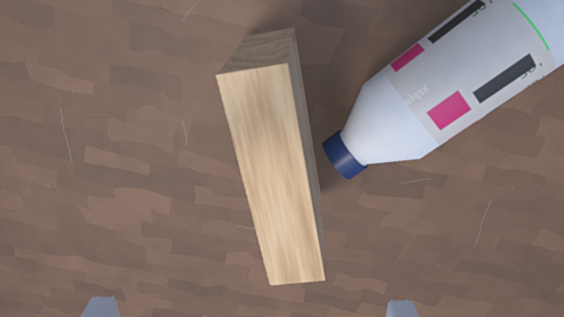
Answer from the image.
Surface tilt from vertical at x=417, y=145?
69°.

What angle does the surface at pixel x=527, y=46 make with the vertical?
85°.

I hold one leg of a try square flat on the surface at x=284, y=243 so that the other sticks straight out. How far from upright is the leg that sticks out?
0°.

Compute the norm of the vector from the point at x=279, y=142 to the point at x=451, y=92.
9.4 cm.

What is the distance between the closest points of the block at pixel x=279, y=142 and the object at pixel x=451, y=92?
0.7 cm.

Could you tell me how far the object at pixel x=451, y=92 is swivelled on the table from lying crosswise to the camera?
42°.

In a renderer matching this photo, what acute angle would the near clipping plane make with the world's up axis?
62°.

